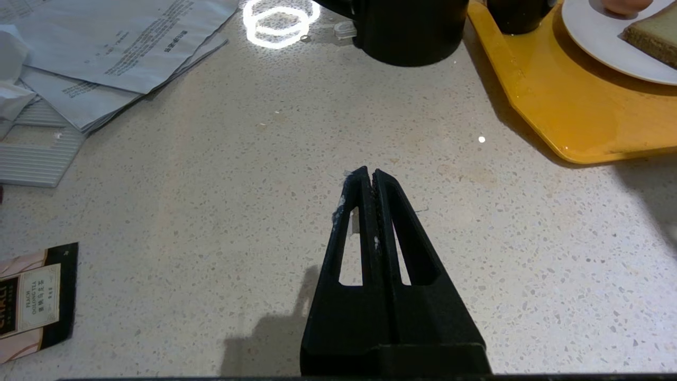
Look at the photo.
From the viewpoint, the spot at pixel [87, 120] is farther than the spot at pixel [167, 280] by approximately 3.3 in.
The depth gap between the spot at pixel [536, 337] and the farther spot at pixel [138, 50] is 7.7 in.
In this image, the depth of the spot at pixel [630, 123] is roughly 13.7 in.
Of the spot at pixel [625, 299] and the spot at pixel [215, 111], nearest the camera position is the spot at pixel [625, 299].
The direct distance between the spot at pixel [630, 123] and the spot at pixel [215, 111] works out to 17.5 in.
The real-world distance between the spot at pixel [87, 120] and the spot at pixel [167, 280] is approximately 8.8 in.
